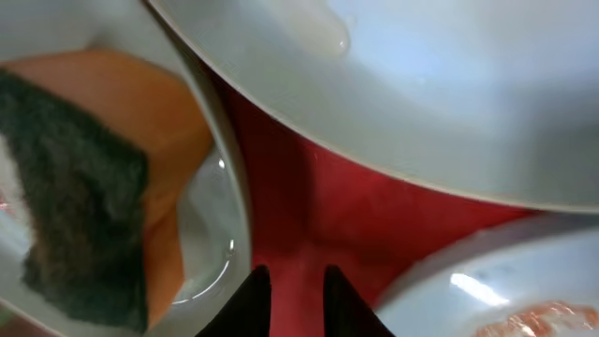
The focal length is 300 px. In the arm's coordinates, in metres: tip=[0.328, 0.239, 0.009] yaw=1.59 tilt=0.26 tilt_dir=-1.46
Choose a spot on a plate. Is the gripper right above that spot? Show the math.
Plate: at (65, 24)
Where the gripper would land: (306, 251)
Gap right in the picture ~ -0.074 m
Gap up in the picture ~ 0.071 m
Picture right, in the arm's axes = (cos(yaw), sin(yaw)) = (cos(1.59), sin(1.59)) = (-0.019, 1.000)
Picture up, in the arm's axes = (-sin(yaw), cos(yaw)) = (-1.000, -0.019)
Move = gap right * picture right + gap up * picture up = -0.074 * (-0.019, 1.000) + 0.071 * (-1.000, -0.019) = (-0.070, -0.075) m
Target = tip + move = (0.328, 0.239) + (-0.070, -0.075) = (0.258, 0.164) m
Distance to move = sqrt((-0.070)**2 + (-0.075)**2) = 0.103 m
Lined up (within 0.02 m)? 0.103 >= 0.02, so no
